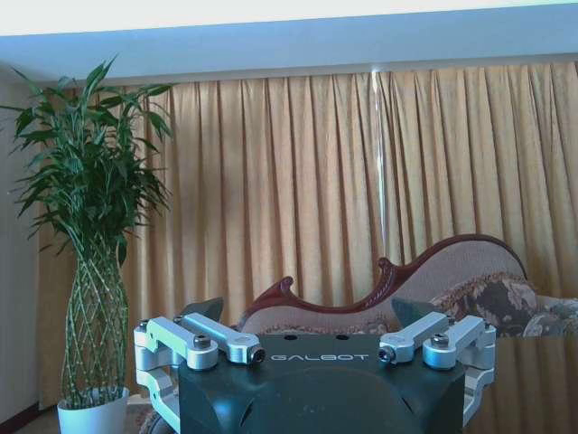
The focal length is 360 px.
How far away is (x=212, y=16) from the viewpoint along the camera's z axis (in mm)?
1855

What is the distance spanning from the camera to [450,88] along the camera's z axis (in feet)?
8.837

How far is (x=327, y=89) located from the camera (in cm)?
266.0

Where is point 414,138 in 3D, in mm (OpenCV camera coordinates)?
(934, -623, 2653)

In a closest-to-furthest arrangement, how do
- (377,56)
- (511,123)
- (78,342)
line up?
(78,342) < (377,56) < (511,123)

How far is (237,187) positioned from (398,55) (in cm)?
141.3

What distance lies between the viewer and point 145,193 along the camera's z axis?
2216mm

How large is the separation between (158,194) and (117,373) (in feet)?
3.343

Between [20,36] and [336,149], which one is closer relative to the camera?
[20,36]

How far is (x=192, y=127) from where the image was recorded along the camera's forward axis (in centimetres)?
263.8

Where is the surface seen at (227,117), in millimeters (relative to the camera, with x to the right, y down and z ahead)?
(-471, -775, 2646)

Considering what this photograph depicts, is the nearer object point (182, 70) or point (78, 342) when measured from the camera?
point (78, 342)

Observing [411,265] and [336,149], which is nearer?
[411,265]

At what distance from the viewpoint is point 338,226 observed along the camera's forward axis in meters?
2.570

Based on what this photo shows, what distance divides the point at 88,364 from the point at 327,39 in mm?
2219

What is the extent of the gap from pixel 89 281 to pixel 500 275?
2.106 m

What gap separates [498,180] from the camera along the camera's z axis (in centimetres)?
261.7

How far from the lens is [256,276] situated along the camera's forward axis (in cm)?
257.0

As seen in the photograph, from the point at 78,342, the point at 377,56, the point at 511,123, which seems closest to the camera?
the point at 78,342

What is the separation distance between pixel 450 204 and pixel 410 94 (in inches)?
34.85

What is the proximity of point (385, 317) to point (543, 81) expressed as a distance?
229.4 cm

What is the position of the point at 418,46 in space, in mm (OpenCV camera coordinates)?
(806, -1102, 2215)

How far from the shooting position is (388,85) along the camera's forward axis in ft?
8.797
